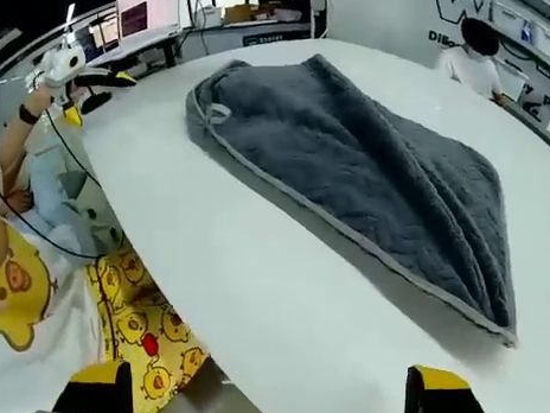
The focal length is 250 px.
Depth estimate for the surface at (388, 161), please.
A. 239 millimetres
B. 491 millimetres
A. 239 millimetres

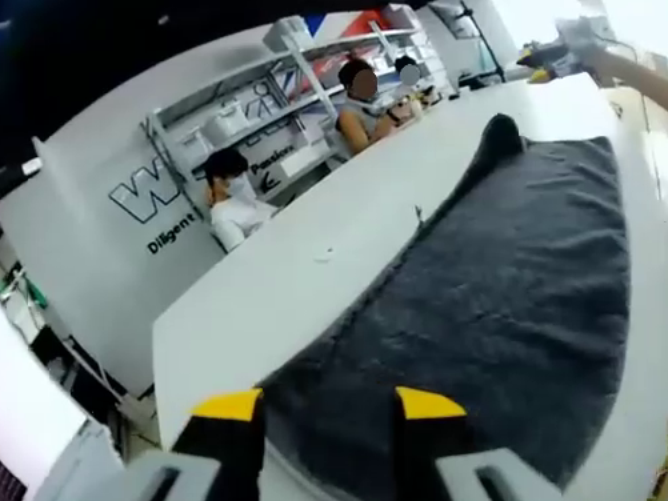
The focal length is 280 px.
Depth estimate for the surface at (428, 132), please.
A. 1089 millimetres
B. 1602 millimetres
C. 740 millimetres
A. 1089 millimetres

